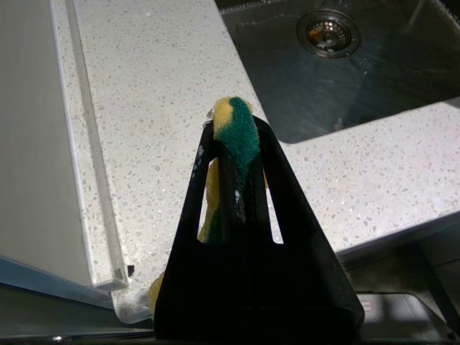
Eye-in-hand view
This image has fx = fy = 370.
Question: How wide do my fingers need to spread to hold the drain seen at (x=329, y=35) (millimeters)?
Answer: 119 millimeters.

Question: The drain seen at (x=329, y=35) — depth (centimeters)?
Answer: 70 centimeters.

